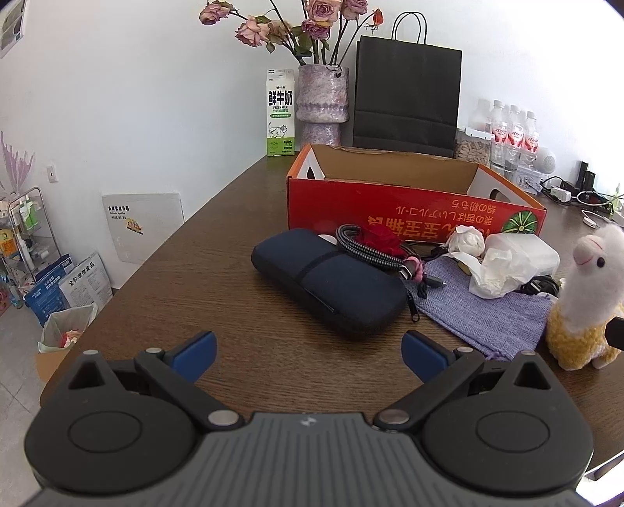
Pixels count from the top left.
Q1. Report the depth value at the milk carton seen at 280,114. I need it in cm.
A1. 67

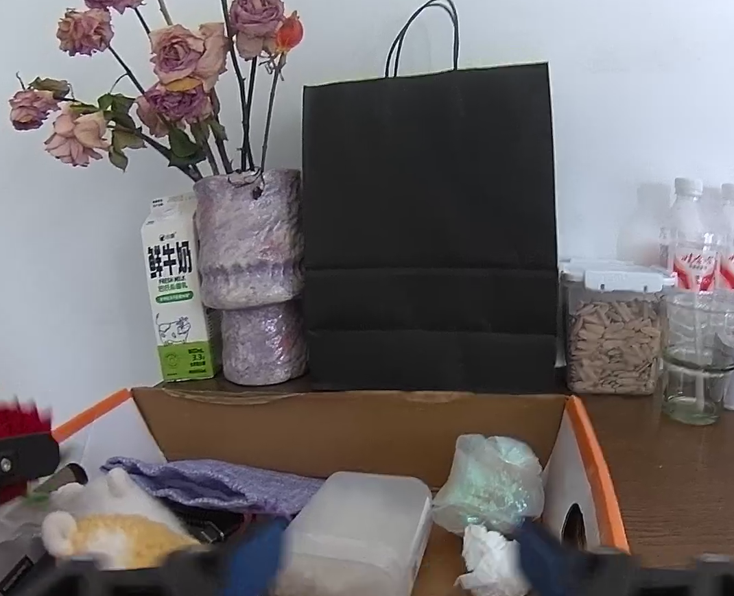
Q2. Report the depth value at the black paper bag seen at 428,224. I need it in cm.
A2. 50

